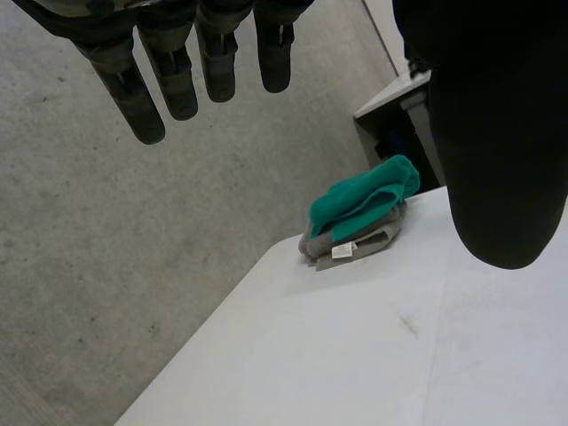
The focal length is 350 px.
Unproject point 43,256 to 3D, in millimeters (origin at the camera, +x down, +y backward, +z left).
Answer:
(71, -596, 418)

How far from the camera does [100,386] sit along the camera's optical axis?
23.96 inches

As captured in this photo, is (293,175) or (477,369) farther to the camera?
(293,175)

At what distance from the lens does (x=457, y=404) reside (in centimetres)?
30.8

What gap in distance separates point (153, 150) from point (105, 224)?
0.732 ft

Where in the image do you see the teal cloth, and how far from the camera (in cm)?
(364, 200), 63.9 cm

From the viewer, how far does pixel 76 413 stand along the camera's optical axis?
0.57m

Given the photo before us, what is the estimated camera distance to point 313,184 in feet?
4.31

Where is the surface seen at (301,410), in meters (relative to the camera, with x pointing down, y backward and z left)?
(0.223, -0.396, -0.019)

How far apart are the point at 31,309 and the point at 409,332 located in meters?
0.58

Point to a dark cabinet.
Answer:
(399, 115)

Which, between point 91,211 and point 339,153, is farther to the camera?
point 339,153

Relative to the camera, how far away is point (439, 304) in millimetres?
430

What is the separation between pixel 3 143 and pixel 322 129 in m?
1.12

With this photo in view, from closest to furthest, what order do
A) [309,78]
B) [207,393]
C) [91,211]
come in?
1. [207,393]
2. [91,211]
3. [309,78]

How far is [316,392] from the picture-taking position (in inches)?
16.12

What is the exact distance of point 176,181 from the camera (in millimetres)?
847

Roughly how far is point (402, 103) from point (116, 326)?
149.7cm

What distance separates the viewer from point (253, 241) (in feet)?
3.25
